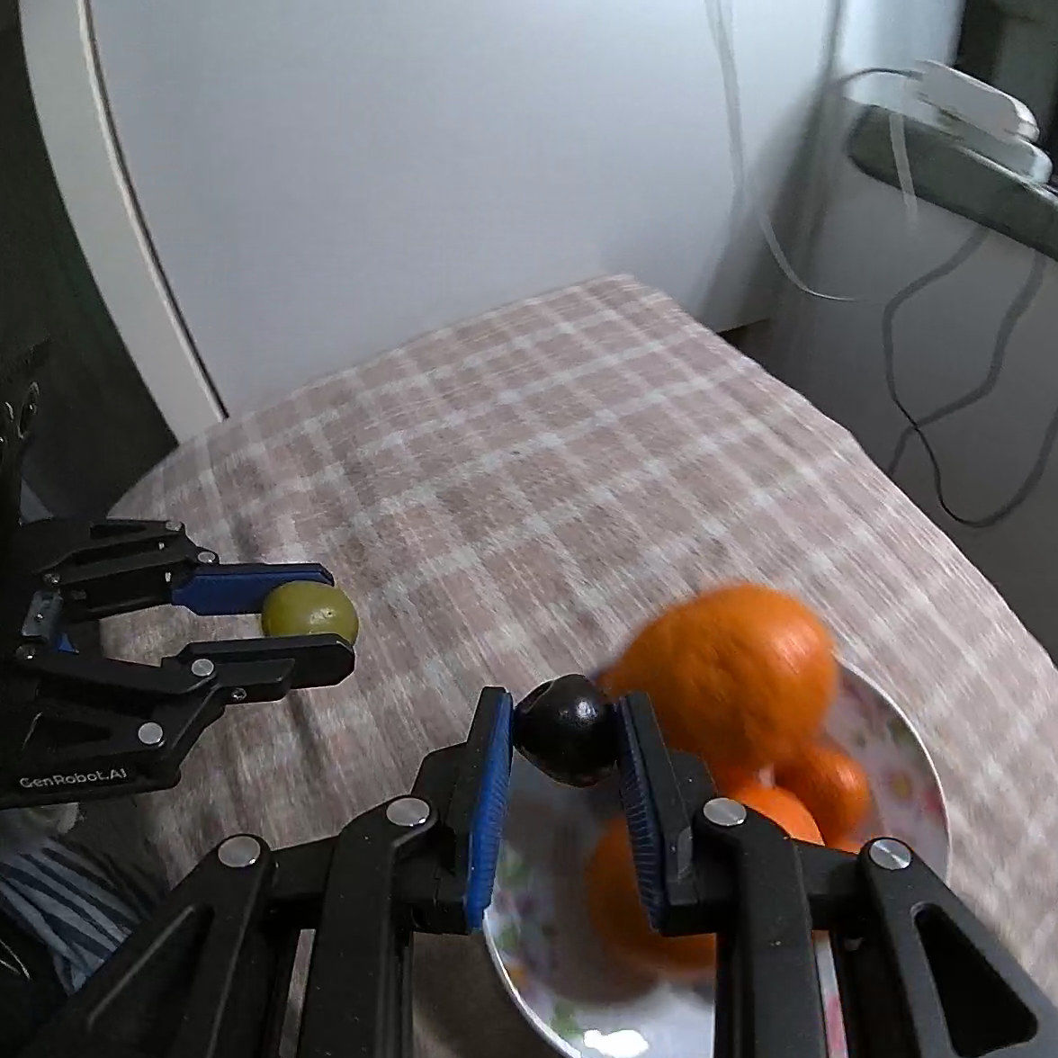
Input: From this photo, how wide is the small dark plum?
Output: 2 centimeters
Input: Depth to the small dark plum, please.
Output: 11 centimeters
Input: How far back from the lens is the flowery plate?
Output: 18 centimeters
